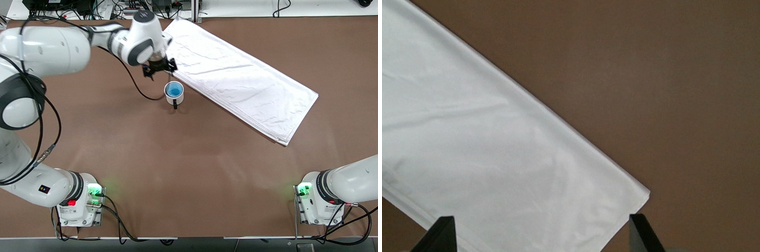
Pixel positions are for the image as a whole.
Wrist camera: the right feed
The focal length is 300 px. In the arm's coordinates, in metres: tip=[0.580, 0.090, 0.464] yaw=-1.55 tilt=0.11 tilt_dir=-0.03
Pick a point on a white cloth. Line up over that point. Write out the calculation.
White cloth: at (470, 156)
Where the gripper would land: (554, 146)
Offset right in the image ≈ -0.139 m
Offset up in the image ≈ -0.015 m
Image right, in the arm's axes = (cos(yaw), sin(yaw)) = (cos(-1.55), sin(-1.55)) = (0.021, -1.000)
Image up, in the arm's axes = (-sin(yaw), cos(yaw)) = (1.000, 0.021)
Move = offset right × image right + offset up × image up = -0.139 × (0.021, -1.000) + (-0.015) × (1.000, 0.021) = (-0.018, 0.139) m
Goal = tip + move = (0.580, 0.090) + (-0.018, 0.139) = (0.562, 0.229) m
Distance to move = √((-0.018)² + 0.139²) = 0.140 m
Lined up before the move (within 0.02 m)? 0.140 ≥ 0.02, so no
